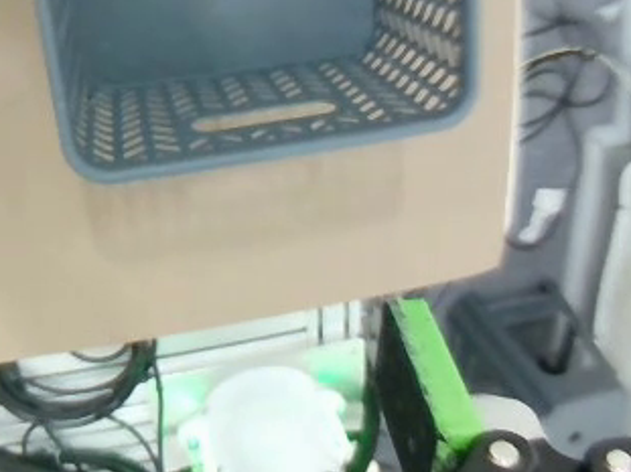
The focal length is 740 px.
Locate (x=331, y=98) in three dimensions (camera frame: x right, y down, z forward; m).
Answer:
(0.010, -0.080, 0.430)

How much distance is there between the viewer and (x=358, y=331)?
0.808 meters

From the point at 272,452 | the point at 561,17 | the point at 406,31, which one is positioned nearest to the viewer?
the point at 406,31

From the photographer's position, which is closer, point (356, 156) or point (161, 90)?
point (161, 90)

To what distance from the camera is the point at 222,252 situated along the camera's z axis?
0.541 meters

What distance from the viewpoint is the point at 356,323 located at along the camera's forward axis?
802mm

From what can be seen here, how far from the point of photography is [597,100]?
171.4 cm

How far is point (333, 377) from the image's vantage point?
815 mm

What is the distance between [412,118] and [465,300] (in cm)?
151.7

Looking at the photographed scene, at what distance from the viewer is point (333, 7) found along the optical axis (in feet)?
1.564

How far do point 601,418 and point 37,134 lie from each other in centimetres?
155.9

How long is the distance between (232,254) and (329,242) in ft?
0.247

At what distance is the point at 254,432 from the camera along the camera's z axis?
28.68 inches

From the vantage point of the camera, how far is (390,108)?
41.5 centimetres

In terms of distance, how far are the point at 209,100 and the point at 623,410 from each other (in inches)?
61.76

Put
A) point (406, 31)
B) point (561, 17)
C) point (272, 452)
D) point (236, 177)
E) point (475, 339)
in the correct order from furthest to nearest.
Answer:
point (475, 339)
point (561, 17)
point (272, 452)
point (236, 177)
point (406, 31)

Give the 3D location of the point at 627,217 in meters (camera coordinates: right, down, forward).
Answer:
(0.795, -0.033, 1.772)

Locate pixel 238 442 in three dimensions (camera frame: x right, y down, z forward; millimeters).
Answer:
(-73, 209, 726)

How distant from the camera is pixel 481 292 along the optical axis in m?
1.881

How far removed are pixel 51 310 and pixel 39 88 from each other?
0.173m

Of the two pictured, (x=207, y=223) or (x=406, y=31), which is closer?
(x=406, y=31)

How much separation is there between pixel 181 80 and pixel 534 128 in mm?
1385

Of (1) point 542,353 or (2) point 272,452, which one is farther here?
(1) point 542,353
